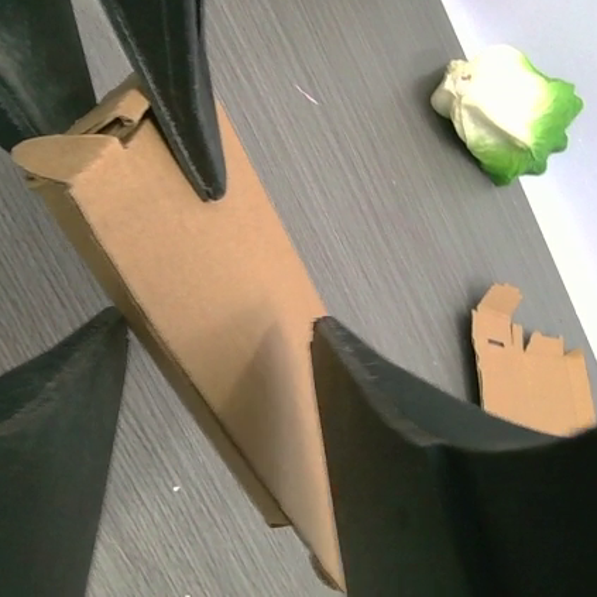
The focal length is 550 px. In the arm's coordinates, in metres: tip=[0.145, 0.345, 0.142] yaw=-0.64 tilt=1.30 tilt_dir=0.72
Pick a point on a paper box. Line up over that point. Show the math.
Paper box: at (208, 280)
Going straight down, the gripper lands at: (217, 324)
Error right in the picture ≈ -0.012 m
Error up in the picture ≈ 0.006 m
Picture right, in the arm's axes = (cos(yaw), sin(yaw)) = (cos(-0.64), sin(-0.64)) = (0.802, -0.597)
Picture up, in the arm's axes = (-sin(yaw), cos(yaw)) = (0.597, 0.802)
Move = error right × picture right + error up × picture up = -0.012 × (0.802, -0.597) + 0.006 × (0.597, 0.802) = (-0.006, 0.012) m
New position = tip + move = (0.145, 0.345) + (-0.006, 0.012) = (0.139, 0.357) m
Length of the move = √((-0.006)² + 0.012²) = 0.013 m
Lined up before moving (within 0.02 m)? 0.013 < 0.02, so yes
